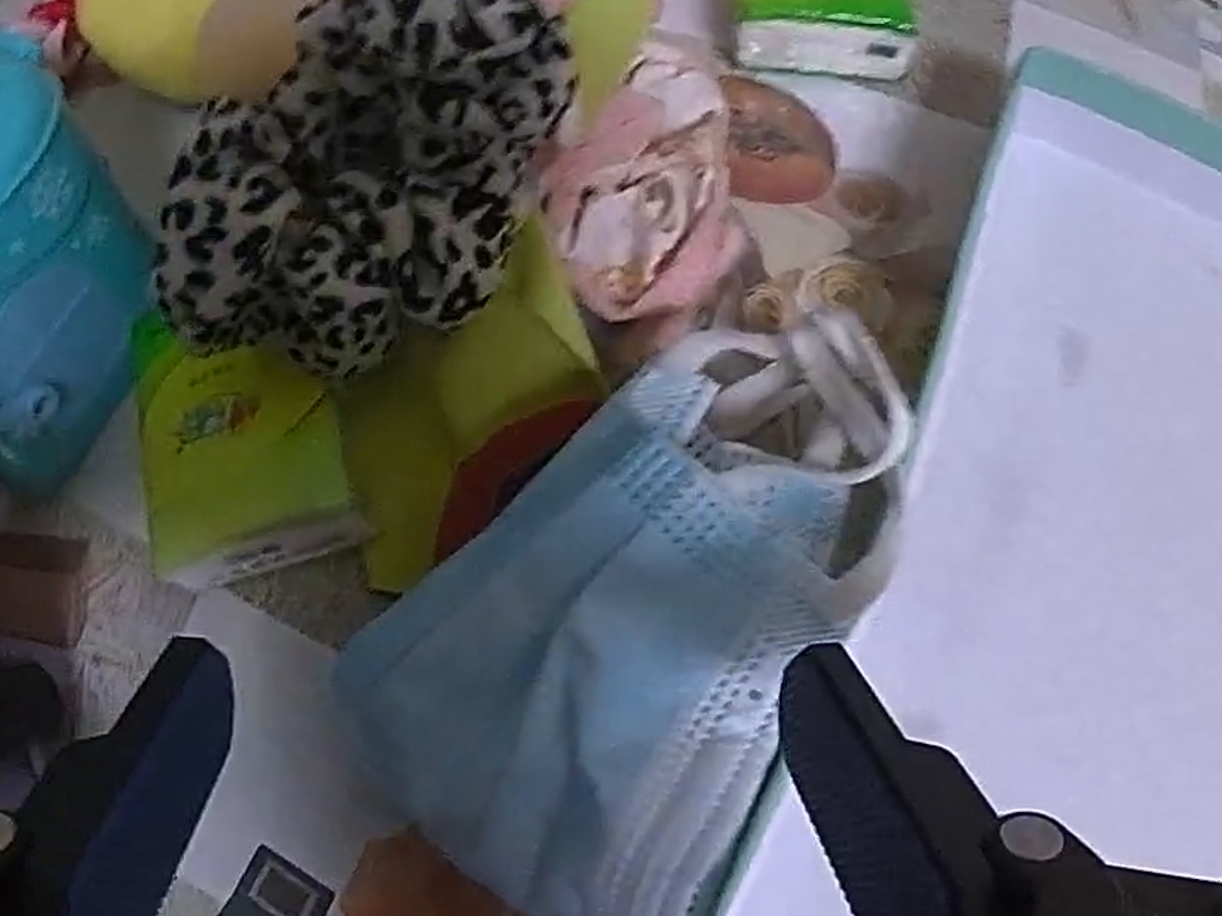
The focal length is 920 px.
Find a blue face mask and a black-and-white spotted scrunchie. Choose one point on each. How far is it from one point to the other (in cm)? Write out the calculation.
Blue face mask: pixel (567, 702), depth: about 13.7 cm
Black-and-white spotted scrunchie: pixel (336, 213), depth: about 16.6 cm
Difference in the image plane: about 9.2 cm
Depth difference = 16.6 - 13.7 = 2.9 cm
Total distance = sqrt(difference in the image plane^2 + depth difference^2) = sqrt(9.2^2 + 2.9^2) = 9.6 cm
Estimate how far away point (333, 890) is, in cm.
16.7
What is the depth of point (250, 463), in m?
0.181
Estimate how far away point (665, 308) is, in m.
0.192
